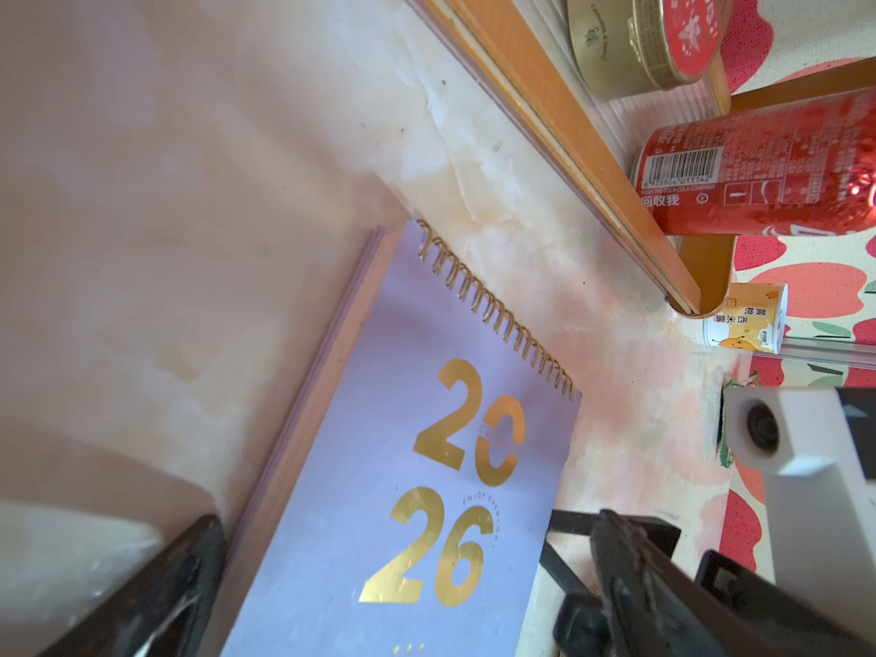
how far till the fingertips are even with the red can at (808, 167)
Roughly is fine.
Approximately 13 centimetres.
